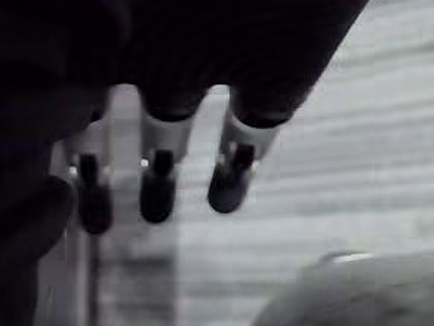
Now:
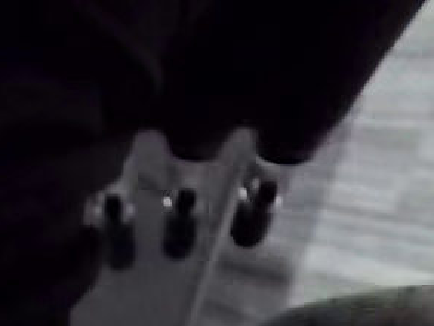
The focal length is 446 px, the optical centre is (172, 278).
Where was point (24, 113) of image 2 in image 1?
on the gripper
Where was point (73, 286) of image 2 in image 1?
on the gripper
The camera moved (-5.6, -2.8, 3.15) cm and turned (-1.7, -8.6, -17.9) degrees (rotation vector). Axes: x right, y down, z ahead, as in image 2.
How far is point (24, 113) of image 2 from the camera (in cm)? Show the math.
Same point in image 1: it moves with the camera, so can't triangulate
Depth ~ 5.3 cm
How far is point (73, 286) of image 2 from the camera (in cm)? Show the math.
Same point in image 1: it moves with the camera, so can't triangulate
Depth ~ 7.5 cm
